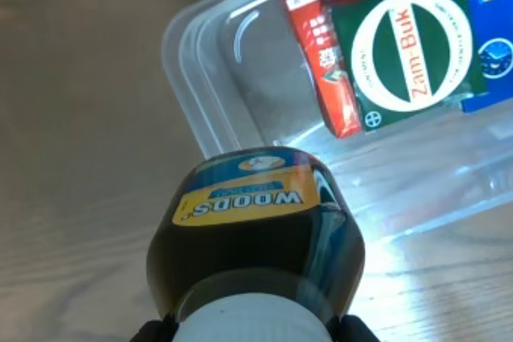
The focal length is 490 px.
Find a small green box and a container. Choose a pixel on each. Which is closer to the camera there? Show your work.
Small green box: at (405, 33), depth: about 22.7 cm
Container: at (448, 163), depth: about 31.5 cm
Depths: 22.7 < 31.5
Closer: small green box
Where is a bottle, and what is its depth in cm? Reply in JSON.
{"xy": [257, 252], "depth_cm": 9.3}
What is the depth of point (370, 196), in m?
0.326
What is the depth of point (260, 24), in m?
0.289
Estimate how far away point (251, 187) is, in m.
0.116
